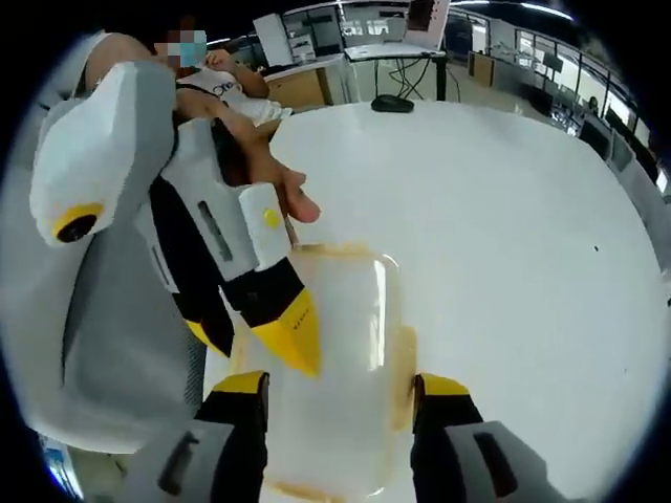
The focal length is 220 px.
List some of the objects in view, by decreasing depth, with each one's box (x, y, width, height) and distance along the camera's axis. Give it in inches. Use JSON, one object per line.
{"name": "wooden cabinet", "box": [268, 69, 62, 39], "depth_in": 49.5}
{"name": "black computer mouse", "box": [371, 94, 43, 19], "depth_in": 15.6}
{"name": "clear plastic container", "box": [232, 246, 183, 255], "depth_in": 6.1}

